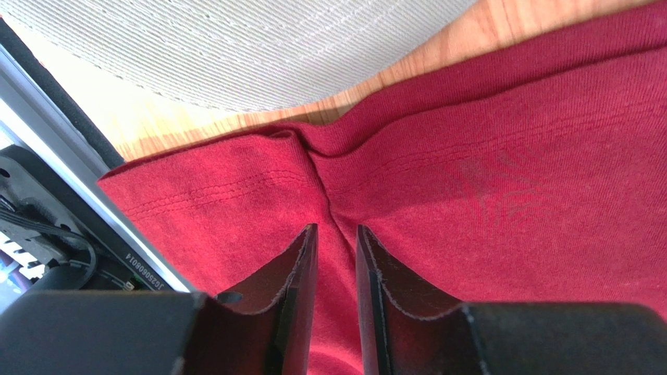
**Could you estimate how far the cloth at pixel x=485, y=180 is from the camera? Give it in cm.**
Its depth is about 13.7 centimeters.

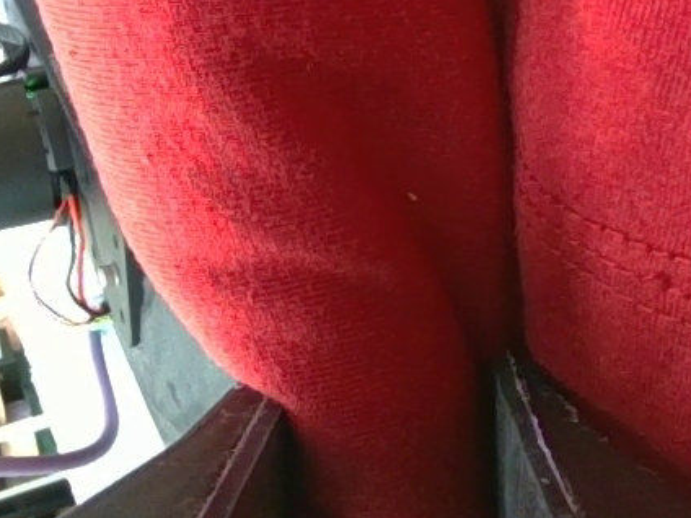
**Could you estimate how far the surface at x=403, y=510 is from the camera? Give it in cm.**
Its depth is about 13.0 centimeters.

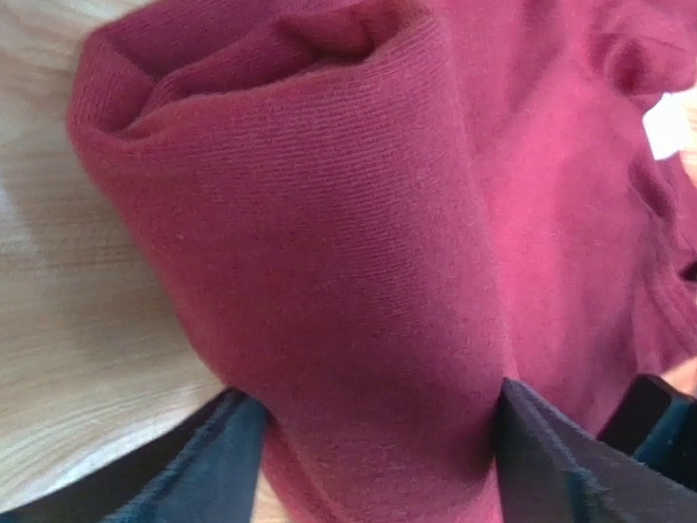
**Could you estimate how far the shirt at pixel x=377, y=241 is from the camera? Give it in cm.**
Its depth is about 10.9 centimeters.

